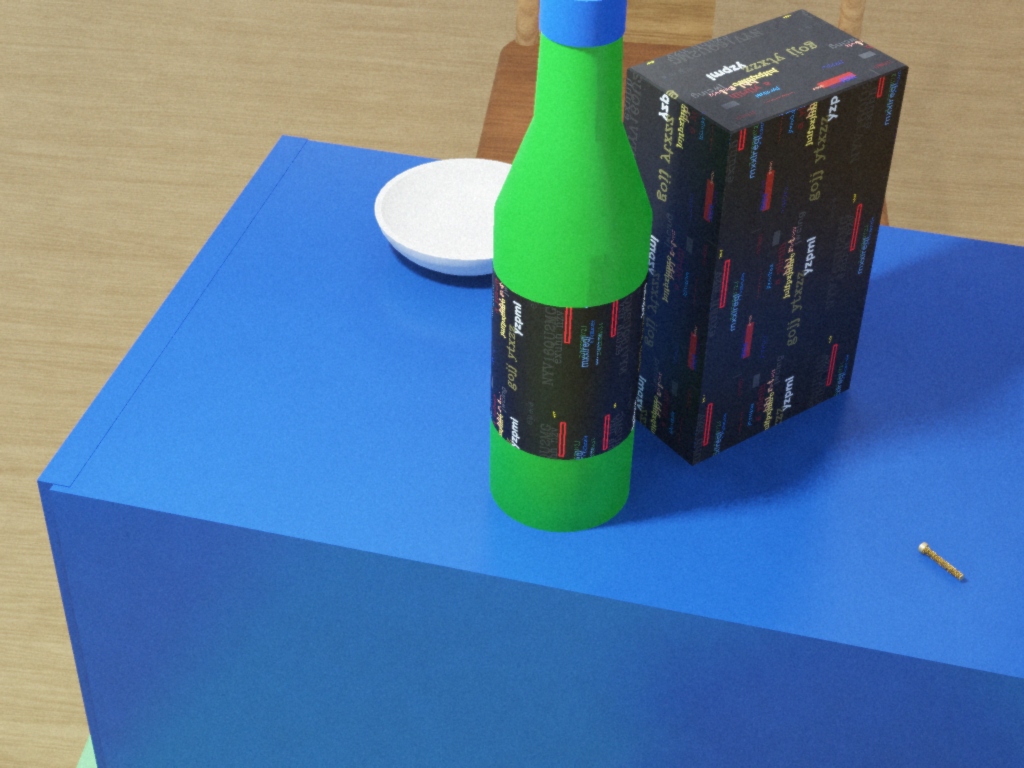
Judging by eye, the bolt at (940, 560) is 0.683 m from the camera.
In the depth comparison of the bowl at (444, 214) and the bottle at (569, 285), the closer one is the bottle.
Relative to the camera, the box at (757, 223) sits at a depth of 0.665 m.
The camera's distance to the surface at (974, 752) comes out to 0.670 m.
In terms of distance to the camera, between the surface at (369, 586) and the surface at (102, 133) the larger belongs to the surface at (102, 133).
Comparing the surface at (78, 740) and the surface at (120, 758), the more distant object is the surface at (78, 740).
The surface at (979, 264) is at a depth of 0.857 m.
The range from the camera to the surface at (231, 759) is 0.796 m.
